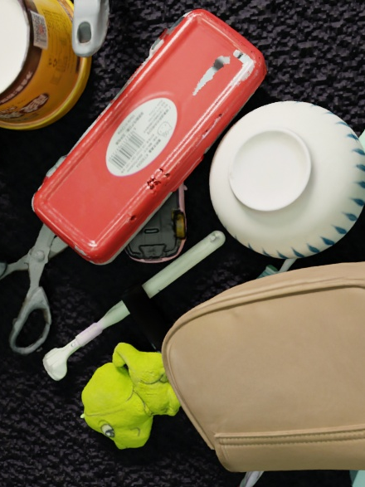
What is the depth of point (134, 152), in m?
0.549
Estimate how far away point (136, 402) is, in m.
0.617
